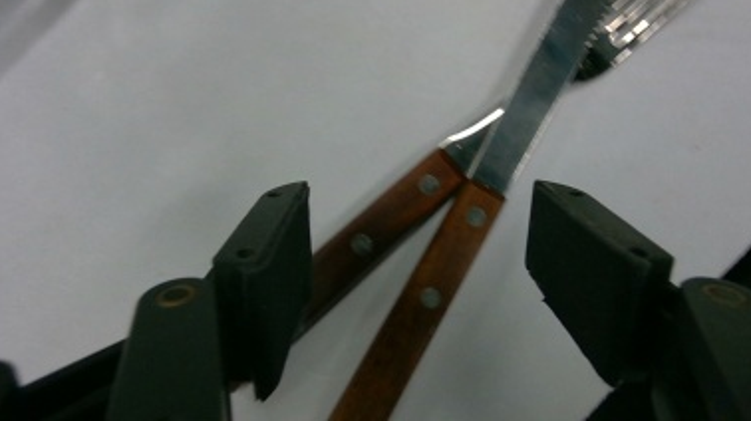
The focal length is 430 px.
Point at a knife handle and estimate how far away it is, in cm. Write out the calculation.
Position in the image: (440, 277)
Opposite edges: (397, 298), (441, 322)
Apparent size = √((441 - 397)² + (322 - 298)²) = 50 px
Real size ≈ 1.6 cm
Depth = focal length × real size / apparent size = 430 × 1.6 / 50 = 13.8 cm
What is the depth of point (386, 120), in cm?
14.0
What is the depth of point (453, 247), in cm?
13.4
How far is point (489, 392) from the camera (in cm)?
13.9
